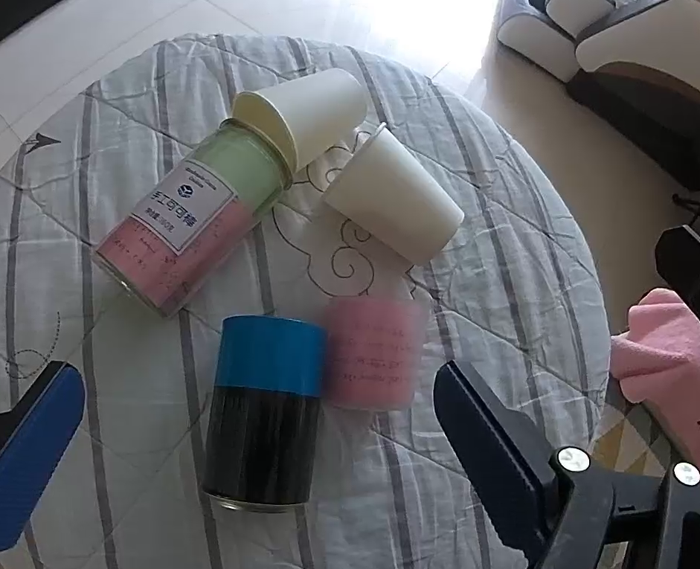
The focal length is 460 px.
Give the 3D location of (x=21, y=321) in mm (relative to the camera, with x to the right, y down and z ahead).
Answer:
(-234, 33, 270)

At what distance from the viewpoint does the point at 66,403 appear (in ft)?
0.314

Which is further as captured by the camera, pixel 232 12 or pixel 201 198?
pixel 232 12

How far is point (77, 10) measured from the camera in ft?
3.858

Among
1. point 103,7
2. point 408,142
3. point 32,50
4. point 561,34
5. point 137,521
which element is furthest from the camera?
point 561,34

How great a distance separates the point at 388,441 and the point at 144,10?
155.8 cm

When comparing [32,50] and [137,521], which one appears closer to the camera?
[137,521]

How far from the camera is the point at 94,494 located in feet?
0.832

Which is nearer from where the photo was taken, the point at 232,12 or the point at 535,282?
the point at 535,282

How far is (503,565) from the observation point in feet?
1.008

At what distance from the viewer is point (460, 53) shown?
4.932 ft

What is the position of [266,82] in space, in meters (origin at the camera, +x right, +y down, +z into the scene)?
(-0.070, -0.181, 0.377)

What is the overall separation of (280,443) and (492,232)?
9.93 inches

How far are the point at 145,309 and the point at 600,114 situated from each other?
6.095ft

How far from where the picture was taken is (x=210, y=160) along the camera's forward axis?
0.906ft

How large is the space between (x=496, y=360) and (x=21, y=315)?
0.366 meters

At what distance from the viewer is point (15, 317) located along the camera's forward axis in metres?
0.269

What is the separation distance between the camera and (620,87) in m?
1.393

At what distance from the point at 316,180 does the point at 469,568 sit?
336mm

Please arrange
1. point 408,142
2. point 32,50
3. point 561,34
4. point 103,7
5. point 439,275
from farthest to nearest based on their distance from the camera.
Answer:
point 561,34 > point 103,7 > point 32,50 > point 408,142 > point 439,275

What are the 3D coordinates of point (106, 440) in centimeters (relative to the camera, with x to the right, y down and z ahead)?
(-15.9, 11.1, 26.7)

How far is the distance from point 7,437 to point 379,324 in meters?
0.228

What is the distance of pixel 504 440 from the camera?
0.290ft
